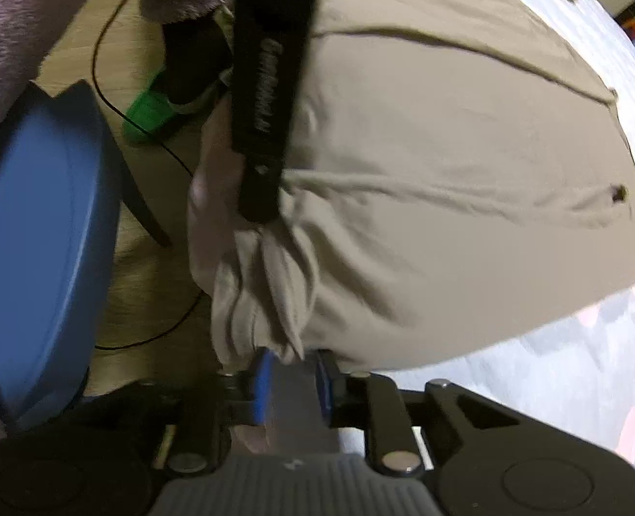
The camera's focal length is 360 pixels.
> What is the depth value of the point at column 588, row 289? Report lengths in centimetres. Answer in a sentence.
Looking through the camera, the point at column 588, row 289 is about 22.7 centimetres away.
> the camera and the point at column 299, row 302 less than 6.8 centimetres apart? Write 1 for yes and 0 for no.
0
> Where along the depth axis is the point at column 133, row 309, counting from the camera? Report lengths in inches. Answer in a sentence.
The range from the camera to the point at column 133, row 309 is 25.7 inches.
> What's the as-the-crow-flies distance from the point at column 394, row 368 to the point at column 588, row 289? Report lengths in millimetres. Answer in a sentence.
As the crow flies, the point at column 394, row 368 to the point at column 588, row 289 is 187 millimetres.
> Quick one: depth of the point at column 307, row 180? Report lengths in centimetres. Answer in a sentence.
The distance from the camera to the point at column 307, row 180 is 17.9 centimetres.
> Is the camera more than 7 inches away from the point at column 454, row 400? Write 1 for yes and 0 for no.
0
